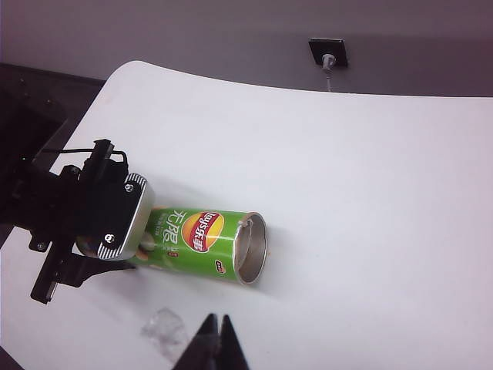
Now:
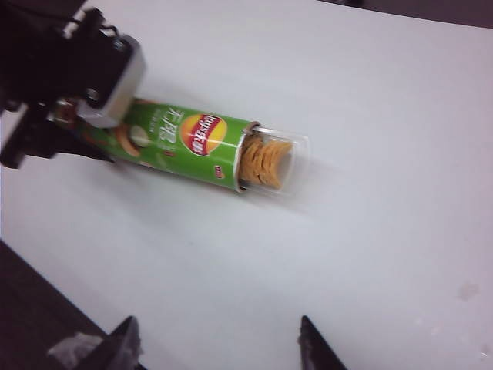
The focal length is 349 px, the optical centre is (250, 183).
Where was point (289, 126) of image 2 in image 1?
[287, 204]
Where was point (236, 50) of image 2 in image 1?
[230, 137]
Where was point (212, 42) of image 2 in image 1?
[208, 132]
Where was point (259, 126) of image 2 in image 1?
[254, 215]
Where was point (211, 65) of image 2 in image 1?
[209, 155]
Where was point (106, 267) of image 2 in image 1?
out of view
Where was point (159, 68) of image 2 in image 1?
[164, 164]
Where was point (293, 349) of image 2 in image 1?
out of view
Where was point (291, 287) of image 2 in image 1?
out of view
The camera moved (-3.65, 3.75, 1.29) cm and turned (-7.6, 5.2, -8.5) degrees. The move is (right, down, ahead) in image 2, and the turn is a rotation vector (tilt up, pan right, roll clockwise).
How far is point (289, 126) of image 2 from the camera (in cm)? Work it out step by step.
Same point in image 1: (287, 204)
Lens distortion: small
Corrected for the turn = (287, 204) rotated by (7.6, -5.2, 8.5) degrees = (255, 161)
Shift in y = 161 - 126 = 35 px
Pixels from centre = 161 - 183 = -22 px
Depth = (focal length * move down - pixels from centre * move ahead) / shift = (349 * 3.75 - (-22) * 1.29) / 35 = (1308.75 - (-28.38)) / 35 = 1337.13 / 35 = 38.2 cm
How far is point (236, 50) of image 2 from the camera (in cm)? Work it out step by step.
Same point in image 1: (230, 137)
Lens distortion: small
Corrected for the turn = (230, 137) rotated by (7.6, -5.2, 8.5) degrees = (208, 83)
Shift in y = 83 - 50 = 33 px
Pixels from centre = 83 - 183 = -100 px
Depth = (focal length * move down - pixels from centre * move ahead) / shift = (349 * 3.75 - (-100) * 1.29) / 33 = (1308.75 - (-129)) / 33 = 1437.75 / 33 = 43.6 cm
